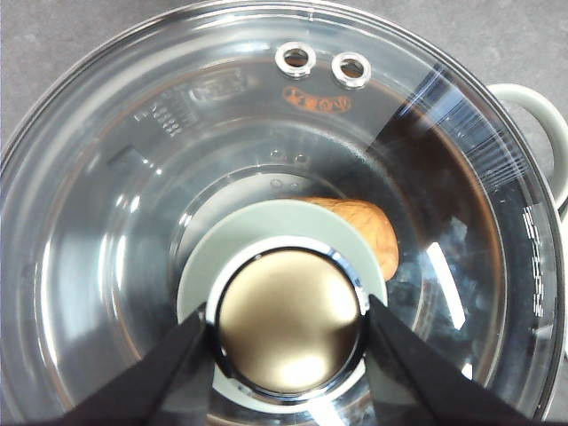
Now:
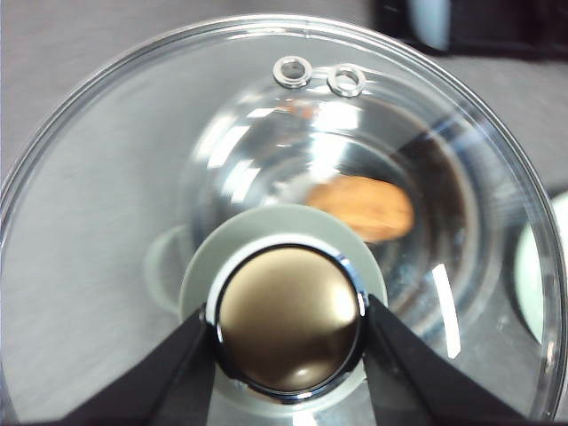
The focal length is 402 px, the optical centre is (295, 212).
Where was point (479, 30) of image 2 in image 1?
out of view
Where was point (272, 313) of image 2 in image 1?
moved
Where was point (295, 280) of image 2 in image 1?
moved
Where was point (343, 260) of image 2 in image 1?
moved
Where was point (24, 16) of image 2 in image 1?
out of view
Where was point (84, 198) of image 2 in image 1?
out of view
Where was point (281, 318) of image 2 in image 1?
moved
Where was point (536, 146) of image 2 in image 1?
[556, 96]
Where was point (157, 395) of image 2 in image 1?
on the gripper
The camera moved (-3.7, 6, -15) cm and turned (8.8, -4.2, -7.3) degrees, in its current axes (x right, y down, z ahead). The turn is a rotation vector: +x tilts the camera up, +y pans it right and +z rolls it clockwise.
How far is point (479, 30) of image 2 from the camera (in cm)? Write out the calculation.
In image 1: out of view, so can't triangulate
Depth by eye ≈ 48.9 cm
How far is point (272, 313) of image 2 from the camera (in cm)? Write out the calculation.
In image 1: it moved, so can't triangulate
Depth by eye ≈ 10.8 cm
